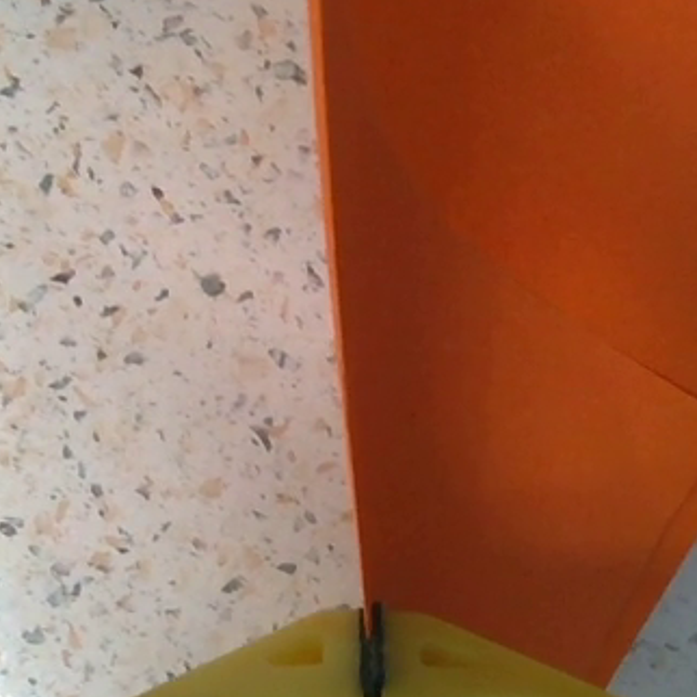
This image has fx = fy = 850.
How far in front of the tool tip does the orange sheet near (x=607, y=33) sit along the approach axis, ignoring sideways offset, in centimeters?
7.7 cm
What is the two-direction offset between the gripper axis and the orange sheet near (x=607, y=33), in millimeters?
38 mm right / 57 mm up
